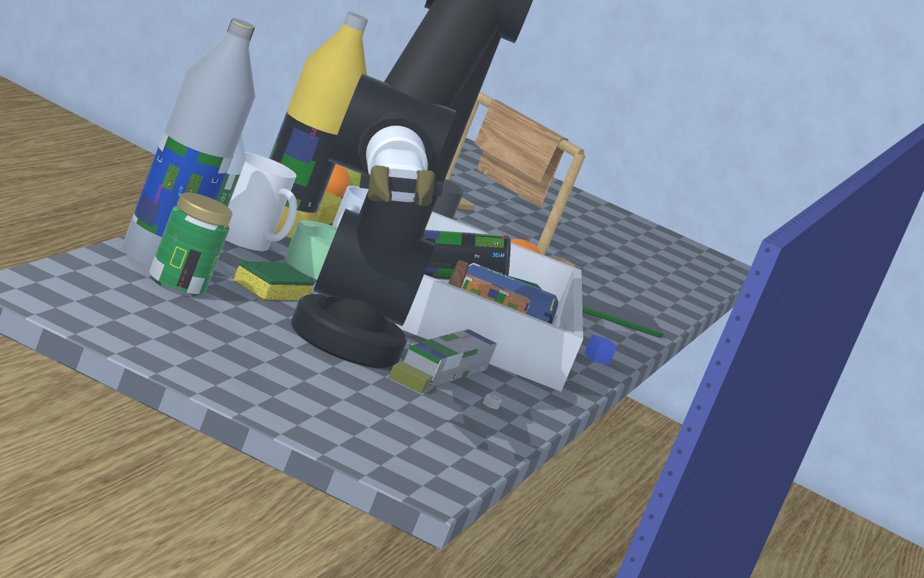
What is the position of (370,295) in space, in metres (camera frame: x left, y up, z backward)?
(0.108, -0.007, -2.926)

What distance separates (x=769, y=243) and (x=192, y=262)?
805mm

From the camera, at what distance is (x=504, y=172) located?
3838mm

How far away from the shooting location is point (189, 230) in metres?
2.90

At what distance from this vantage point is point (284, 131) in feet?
10.98

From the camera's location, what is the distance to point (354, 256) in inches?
114.76

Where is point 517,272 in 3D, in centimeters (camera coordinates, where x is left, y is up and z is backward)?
(-7.9, 2.3, -350.4)

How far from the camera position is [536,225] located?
13.302 feet

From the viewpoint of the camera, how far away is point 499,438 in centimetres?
287.0

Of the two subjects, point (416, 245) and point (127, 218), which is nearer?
point (416, 245)

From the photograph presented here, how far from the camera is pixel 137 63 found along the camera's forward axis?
6.46 metres

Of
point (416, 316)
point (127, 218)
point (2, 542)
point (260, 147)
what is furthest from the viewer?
point (260, 147)

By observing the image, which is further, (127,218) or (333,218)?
(127,218)

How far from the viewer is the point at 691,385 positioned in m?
5.92

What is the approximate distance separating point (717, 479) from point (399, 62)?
1.990 ft

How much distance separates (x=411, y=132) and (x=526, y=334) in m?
0.49

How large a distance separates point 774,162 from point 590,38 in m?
0.55
